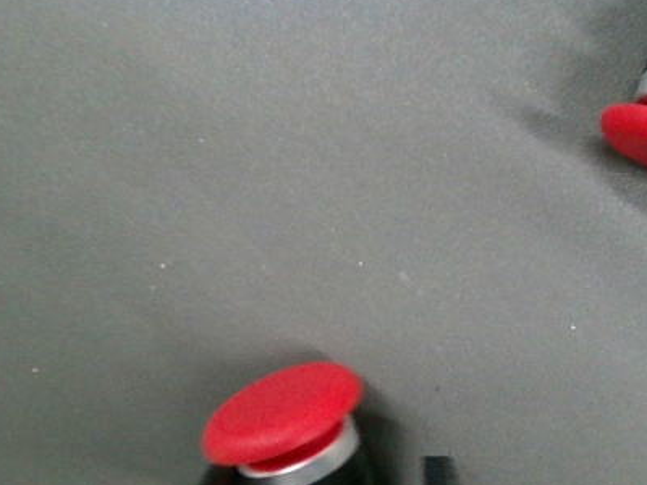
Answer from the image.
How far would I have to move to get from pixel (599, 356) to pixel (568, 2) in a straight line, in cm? Close to 8.7cm.
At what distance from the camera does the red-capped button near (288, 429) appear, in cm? Close to 13.6cm.
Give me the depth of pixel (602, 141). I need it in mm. Pixel (602, 141) sits about 149mm away.
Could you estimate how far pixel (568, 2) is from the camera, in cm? I'd estimate 14.6cm.
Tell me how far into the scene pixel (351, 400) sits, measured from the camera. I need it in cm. That's 14.3cm.
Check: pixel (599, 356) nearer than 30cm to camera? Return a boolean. true
